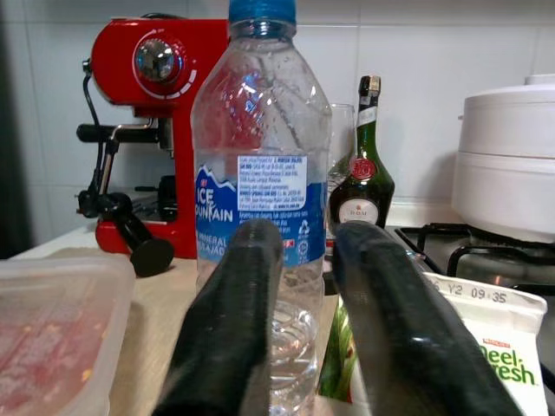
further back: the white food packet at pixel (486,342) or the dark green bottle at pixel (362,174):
the dark green bottle
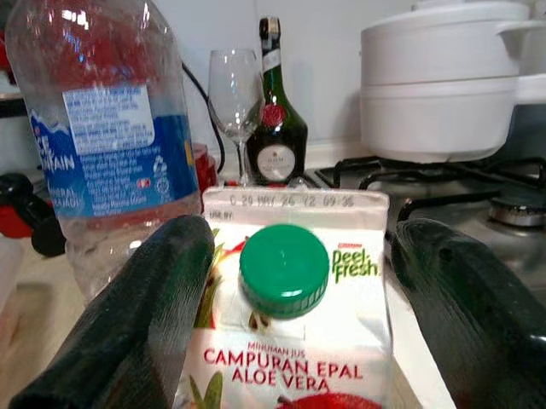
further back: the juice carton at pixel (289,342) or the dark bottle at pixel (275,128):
the dark bottle
